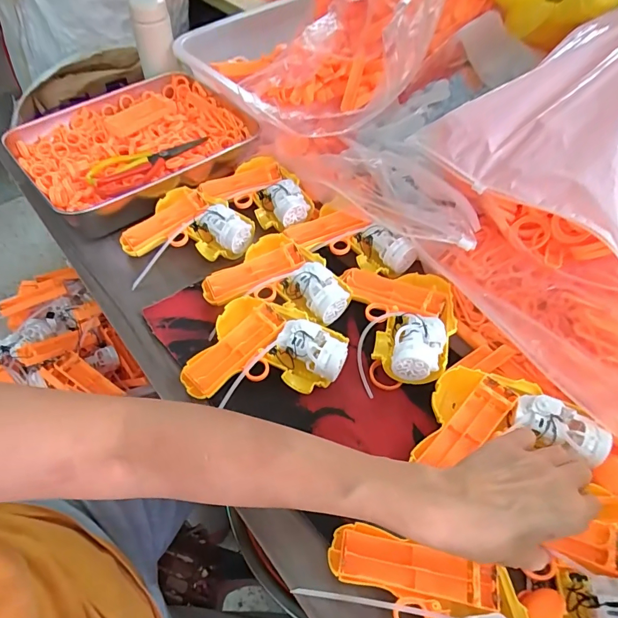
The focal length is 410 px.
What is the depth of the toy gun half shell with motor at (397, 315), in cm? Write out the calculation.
Edge pixels: (395, 278), (395, 388)
Real size ≈ 11.3 cm
Size in the image = 388 - 278 = 110 px
Depth = focal length · real size / size in the image = 410 · 11.3 / 110 = 42.1 cm
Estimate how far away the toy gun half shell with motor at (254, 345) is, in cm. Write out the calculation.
Edge pixels: (181, 369), (346, 360)
Real size ≈ 15.9 cm
Size in the image = √((346 - 181)² + (369 - 360)²) = 165 px
Depth = focal length · real size / size in the image = 410 · 15.9 / 165 = 39.5 cm
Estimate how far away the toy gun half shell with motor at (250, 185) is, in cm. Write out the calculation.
Edge pixels: (199, 187), (315, 211)
Real size ≈ 15.4 cm
Size in the image = √((315 - 199)² + (211 - 187)²) = 118 px
Depth = focal length · real size / size in the image = 410 · 15.4 / 118 = 53.5 cm
